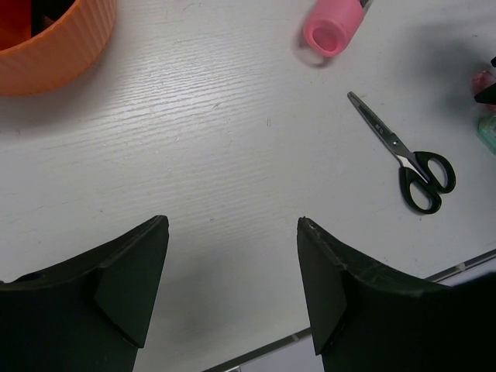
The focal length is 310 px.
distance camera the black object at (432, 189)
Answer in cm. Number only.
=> 32.1
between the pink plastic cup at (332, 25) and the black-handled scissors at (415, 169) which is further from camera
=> black-handled scissors
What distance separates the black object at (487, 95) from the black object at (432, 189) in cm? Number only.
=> 11.1
